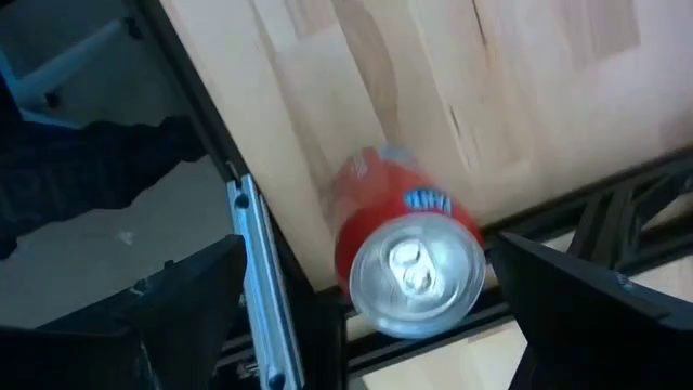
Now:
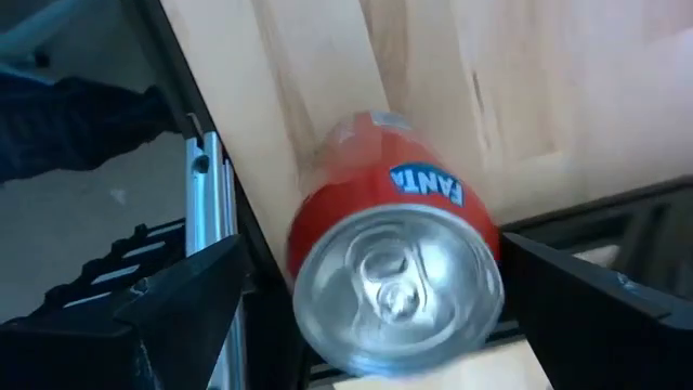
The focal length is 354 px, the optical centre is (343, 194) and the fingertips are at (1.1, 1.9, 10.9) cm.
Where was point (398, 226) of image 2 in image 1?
[411, 231]
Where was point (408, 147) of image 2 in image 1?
[411, 176]
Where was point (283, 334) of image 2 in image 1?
[320, 333]
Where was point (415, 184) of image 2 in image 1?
[419, 201]
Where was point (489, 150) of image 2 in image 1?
[470, 164]
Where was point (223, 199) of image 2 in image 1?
[263, 228]
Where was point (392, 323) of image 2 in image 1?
[414, 296]
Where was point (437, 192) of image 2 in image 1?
[435, 206]
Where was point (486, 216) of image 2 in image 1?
[469, 219]
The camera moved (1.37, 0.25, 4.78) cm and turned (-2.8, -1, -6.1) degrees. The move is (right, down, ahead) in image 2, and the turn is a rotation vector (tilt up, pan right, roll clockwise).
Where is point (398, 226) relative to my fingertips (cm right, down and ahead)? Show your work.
Same point in image 1: (411, 231)
Lens distortion: small
With the camera's turn undone = (411, 231) rotated by (2.8, 1, 6.1) degrees = (414, 221)
Disparity in x = 414 - 398 = 16 px
Pixels from centre = 414 - 343 = 71 px
Depth = (focal length * move right - pixels from centre * move ahead) / disparity = (354 * 1.37 - 71 * 4.78) / 16 = (484.98 - 339.38) / 16 = 145.6 / 16 = 9.1 cm
Right of the camera = (x - centre x) * depth / focal length = (398 - 343) * 9.1 / 354 = 1.4 cm
Down from the camera = (y - centre y) * depth / focal length = (226 - 194) * 9.1 / 354 = 0.8 cm
From the fingertips = (right, down, depth) - fingertips = (1.4, 0.8, 9.1) - (1.1, 1.9, 10.9) = (0.3, -1.1, -1.8) cm
Would closing now pinch that exact spot? maybe
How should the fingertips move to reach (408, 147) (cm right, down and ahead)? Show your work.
Same point in image 1: (411, 176)
Lens distortion: small
With the camera's turn undone = (411, 176) rotated by (2.8, 1, 6.1) degrees = (420, 166)
Disparity in y = 166 - 147 = 19 px
Pixels from centre = 166 - 194 = -28 px
Depth = (focal length * move down - pixels from centre * move ahead) / disparity = (354 * 0.25 - (-28) * 4.78) / 19 = (88.5 - (-133.84)) / 19 = 222.34 / 19 = 11.7 cm
Right of the camera = (x - centre x) * depth / focal length = (408 - 343) * 11.7 / 354 = 2.1 cm
Down from the camera = (y - centre y) * depth / focal length = (147 - 194) * 11.7 / 354 = -1.6 cm
From the fingertips = (right, down, depth) - fingertips = (2.1, -1.6, 11.7) - (1.1, 1.9, 10.9) = (1.0, -3.5, 0.8) cm
Would closing now pinch that exact spot? no
